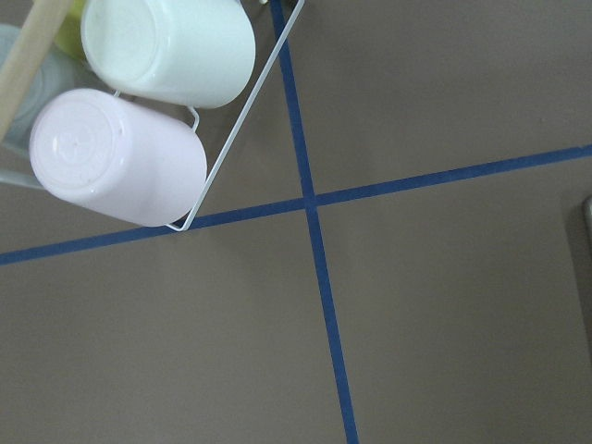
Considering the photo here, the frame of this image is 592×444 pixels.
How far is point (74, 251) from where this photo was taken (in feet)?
1.244

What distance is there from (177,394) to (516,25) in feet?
1.417

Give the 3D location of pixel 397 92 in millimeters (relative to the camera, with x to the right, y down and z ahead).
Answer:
(87, -113, 370)

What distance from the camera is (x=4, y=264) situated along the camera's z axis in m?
0.381

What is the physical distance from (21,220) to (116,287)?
0.104 meters

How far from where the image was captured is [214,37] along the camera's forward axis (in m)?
0.242

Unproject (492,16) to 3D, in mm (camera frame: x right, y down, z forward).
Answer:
(168, -178, 367)

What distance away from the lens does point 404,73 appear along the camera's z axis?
1.212 ft

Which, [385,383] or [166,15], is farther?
[385,383]

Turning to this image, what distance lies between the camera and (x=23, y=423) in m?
0.380

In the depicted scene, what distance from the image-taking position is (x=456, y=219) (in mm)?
367

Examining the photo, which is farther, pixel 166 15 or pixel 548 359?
pixel 548 359

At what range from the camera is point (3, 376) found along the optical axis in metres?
0.381

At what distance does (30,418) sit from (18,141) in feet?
0.906

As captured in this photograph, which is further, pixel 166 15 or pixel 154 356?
pixel 154 356

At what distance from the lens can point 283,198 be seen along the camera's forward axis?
37.3 centimetres

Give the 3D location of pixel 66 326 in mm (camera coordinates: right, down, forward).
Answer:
(-203, 90, 379)

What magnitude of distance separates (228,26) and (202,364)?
0.889 ft

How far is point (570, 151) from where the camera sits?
364mm

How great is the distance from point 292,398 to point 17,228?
0.286 m

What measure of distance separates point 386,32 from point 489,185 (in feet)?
0.519
